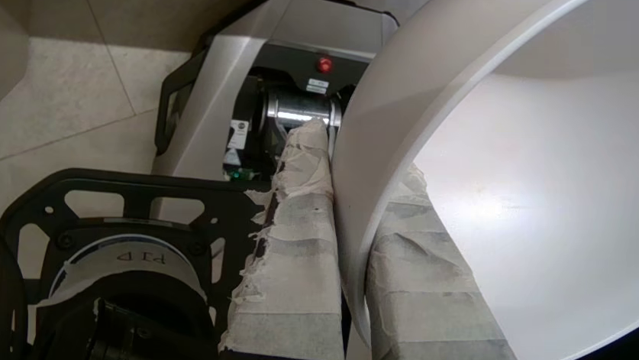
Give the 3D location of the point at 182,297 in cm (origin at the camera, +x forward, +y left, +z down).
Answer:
(25.0, 6.9, 5.9)

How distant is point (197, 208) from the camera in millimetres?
334

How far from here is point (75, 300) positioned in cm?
23.5

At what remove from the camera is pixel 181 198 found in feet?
1.079

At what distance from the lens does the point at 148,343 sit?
0.642 ft

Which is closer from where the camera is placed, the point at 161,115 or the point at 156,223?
the point at 156,223

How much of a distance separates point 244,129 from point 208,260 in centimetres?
70.6

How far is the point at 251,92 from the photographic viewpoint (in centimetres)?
98.2

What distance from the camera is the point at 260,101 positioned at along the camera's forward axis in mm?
1016

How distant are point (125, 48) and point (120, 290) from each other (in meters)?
0.970

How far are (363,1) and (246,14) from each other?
1.314 feet

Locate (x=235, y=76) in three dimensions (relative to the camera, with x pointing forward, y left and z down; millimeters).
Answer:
(930, 158, -197)

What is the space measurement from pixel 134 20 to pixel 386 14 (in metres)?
0.542

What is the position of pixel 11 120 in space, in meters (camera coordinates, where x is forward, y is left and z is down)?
(1.074, 0.683, -0.133)

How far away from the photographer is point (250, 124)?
3.351ft

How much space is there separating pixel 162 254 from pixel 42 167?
1.006m

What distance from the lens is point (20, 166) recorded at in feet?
3.668

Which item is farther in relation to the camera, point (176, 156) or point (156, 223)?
point (176, 156)

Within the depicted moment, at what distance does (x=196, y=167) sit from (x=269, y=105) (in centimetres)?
19.1

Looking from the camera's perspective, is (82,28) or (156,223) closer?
(156,223)

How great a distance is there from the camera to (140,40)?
42.61 inches
